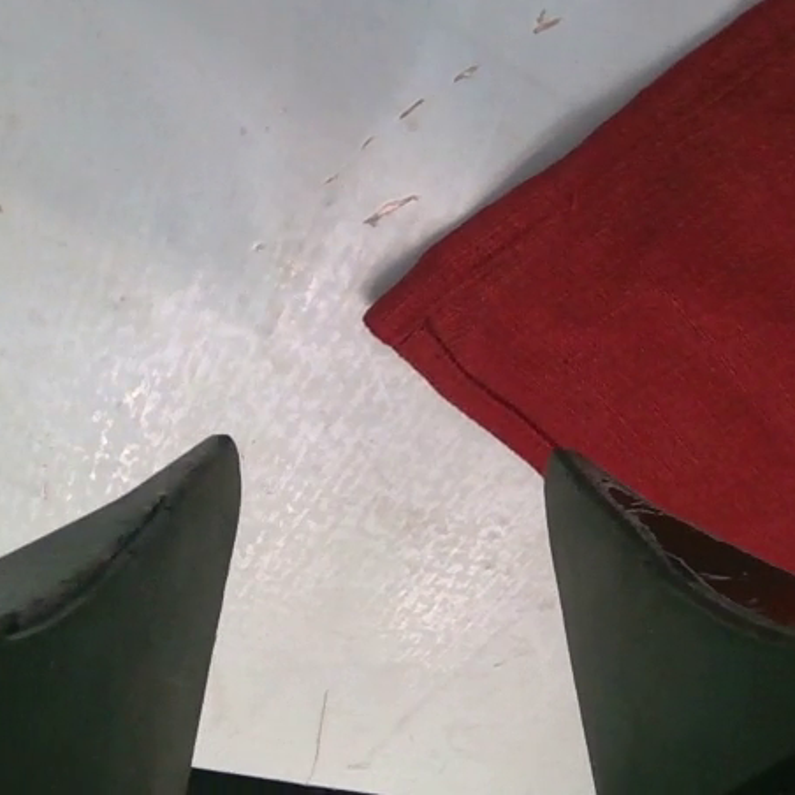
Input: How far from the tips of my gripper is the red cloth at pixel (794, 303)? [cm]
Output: 9.6 centimeters
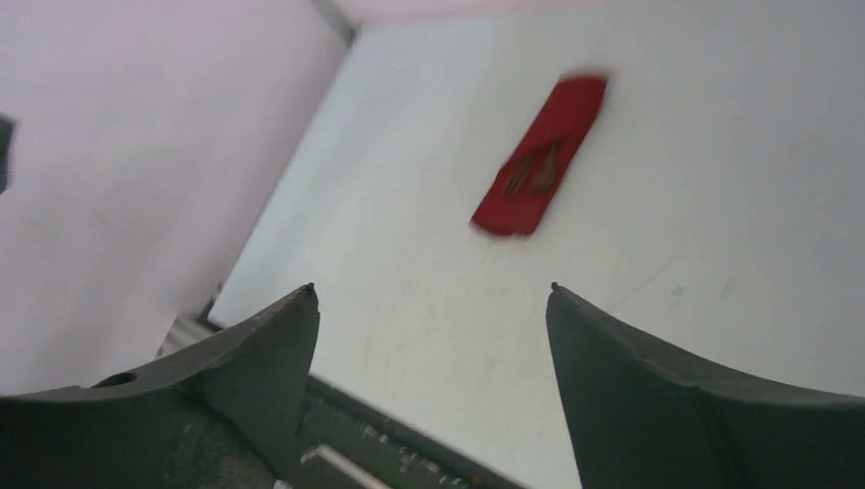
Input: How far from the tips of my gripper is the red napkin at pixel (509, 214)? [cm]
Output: 44.6 centimeters
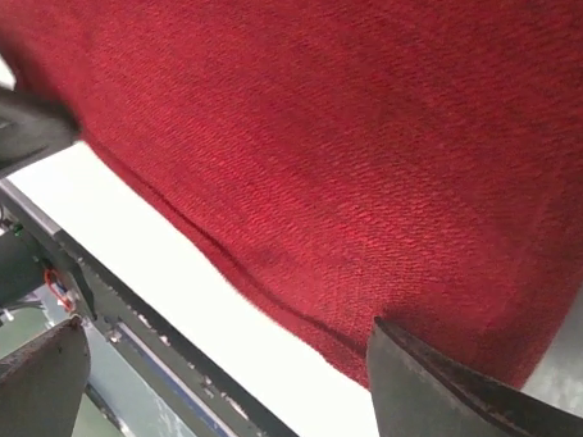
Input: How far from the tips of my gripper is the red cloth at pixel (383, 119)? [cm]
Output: 6.8 centimeters
